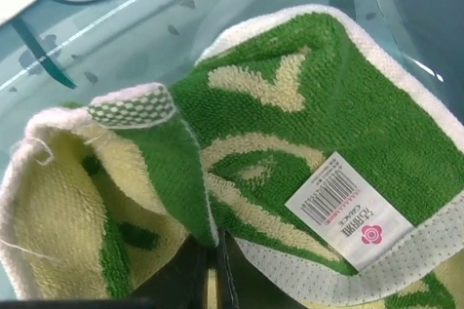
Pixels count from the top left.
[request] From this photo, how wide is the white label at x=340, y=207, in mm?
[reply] I'd say 28 mm.
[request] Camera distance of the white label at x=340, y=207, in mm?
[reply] Looks like 152 mm.
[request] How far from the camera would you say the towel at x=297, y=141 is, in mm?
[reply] It's 140 mm away.
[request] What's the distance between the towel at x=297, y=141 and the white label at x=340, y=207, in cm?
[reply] They're about 3.3 cm apart.
